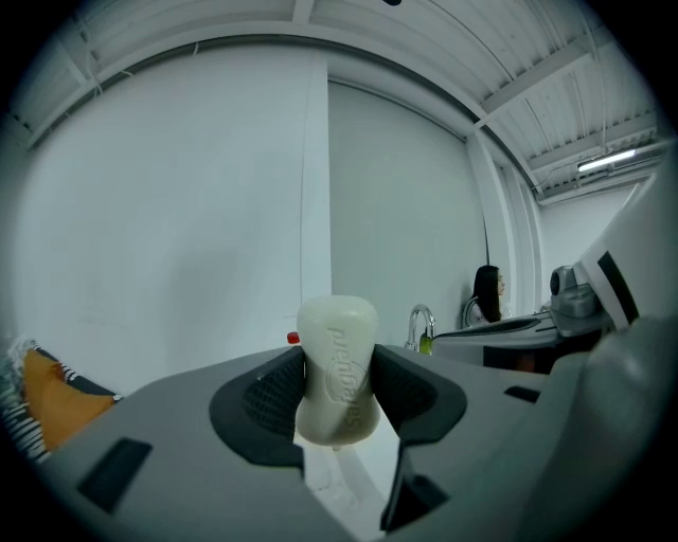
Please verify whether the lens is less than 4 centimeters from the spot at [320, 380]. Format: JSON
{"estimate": false}

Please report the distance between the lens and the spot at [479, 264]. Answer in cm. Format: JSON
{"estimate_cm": 116.7}

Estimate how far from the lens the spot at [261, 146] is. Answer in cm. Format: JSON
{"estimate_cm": 48.7}

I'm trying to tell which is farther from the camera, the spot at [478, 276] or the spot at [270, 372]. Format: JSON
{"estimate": "spot at [478, 276]"}

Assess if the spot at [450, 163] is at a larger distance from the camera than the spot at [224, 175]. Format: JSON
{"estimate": true}

